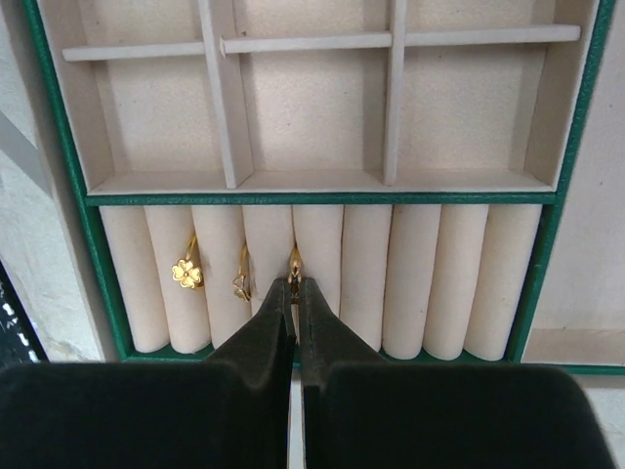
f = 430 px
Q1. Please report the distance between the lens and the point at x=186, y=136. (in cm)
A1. It's about 13.9 centimeters away.

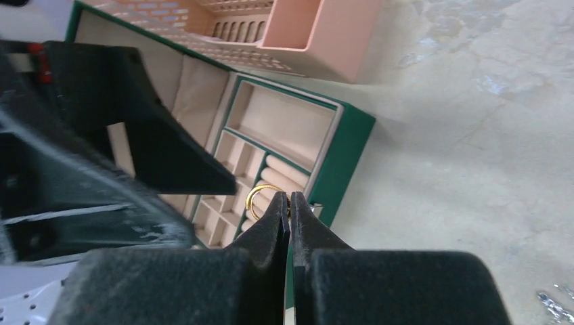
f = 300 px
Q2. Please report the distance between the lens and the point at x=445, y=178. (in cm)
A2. It's about 25.5 centimeters away.

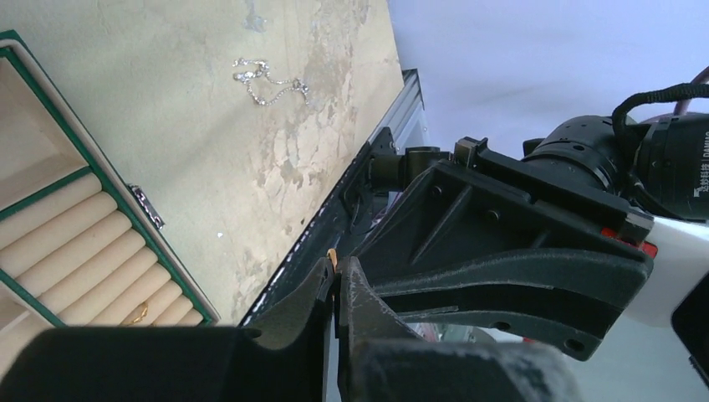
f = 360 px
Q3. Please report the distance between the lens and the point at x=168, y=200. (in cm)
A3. It's about 31.3 centimeters away.

